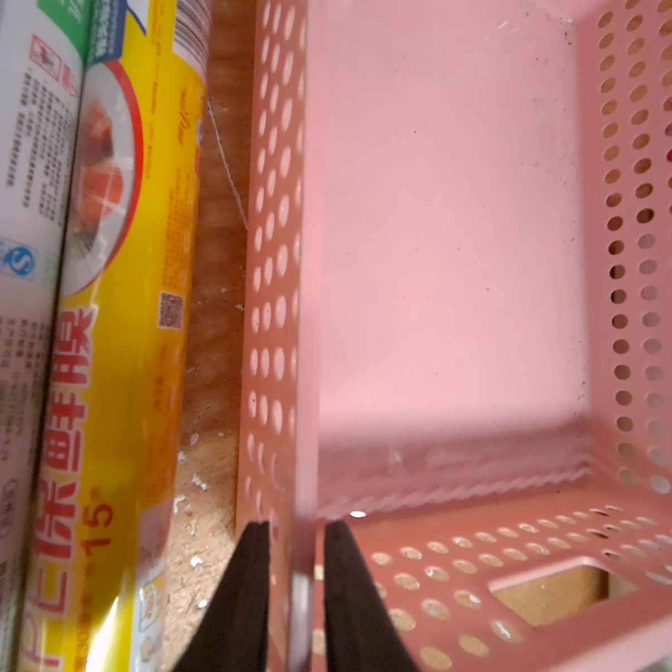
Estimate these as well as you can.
The forward distance from the fingertips along the gripper's pointing direction to the basket @ (274,261) is five centimetres.
Lining up the fingers on the basket @ (274,261) means moving them zero centimetres to the left and five centimetres up.
